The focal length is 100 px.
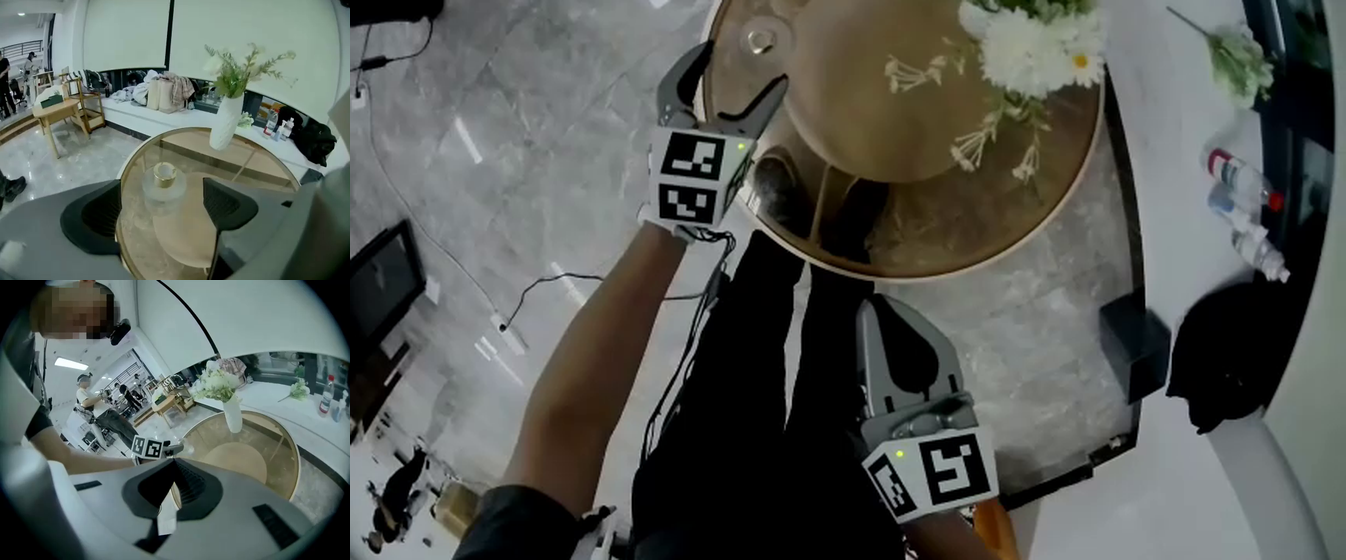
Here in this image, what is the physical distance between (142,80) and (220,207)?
190.0cm

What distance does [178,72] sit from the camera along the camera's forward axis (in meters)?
0.80

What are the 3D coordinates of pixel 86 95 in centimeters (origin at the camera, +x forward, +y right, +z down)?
(90.3, -110.7, -54.7)

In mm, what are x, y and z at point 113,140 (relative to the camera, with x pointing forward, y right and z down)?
(1050, -724, 12)

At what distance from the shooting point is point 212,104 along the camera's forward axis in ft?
3.24

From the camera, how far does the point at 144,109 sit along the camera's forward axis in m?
0.87

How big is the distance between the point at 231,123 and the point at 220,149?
0.350 ft

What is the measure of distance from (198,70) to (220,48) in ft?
0.85

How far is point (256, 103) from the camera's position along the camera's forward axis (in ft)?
2.33

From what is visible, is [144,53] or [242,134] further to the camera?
[144,53]

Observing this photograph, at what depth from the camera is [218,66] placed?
0.583 feet

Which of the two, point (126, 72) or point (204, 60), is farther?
point (126, 72)

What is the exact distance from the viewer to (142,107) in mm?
874

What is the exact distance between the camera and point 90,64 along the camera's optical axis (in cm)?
107.3

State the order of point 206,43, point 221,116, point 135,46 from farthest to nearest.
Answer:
point 135,46, point 206,43, point 221,116

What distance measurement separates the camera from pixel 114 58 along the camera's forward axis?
2.997ft

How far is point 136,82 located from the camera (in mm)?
1539

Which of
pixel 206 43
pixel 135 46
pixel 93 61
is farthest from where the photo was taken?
pixel 93 61

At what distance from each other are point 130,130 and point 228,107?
109.4 cm

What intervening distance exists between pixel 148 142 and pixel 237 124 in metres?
0.75

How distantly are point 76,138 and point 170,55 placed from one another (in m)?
1.48

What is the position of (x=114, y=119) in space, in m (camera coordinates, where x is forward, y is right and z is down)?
(1.149, -0.786, -0.257)

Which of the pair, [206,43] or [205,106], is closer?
[206,43]
